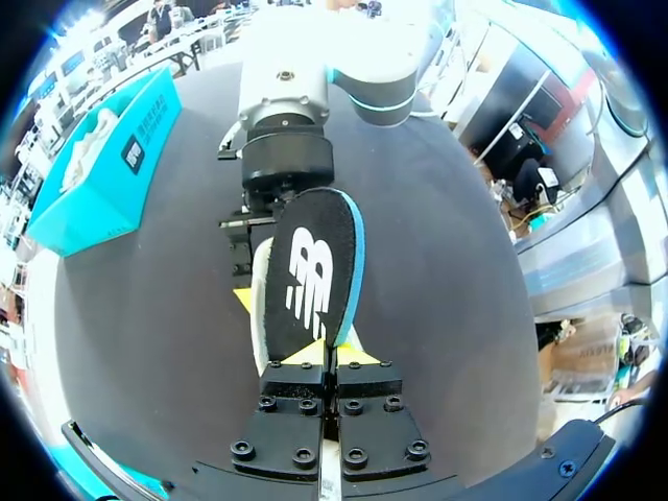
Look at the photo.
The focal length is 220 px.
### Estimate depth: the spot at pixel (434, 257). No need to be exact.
0.29 m

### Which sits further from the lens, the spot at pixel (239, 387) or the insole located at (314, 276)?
The spot at pixel (239, 387)

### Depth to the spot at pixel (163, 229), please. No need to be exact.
0.25 m

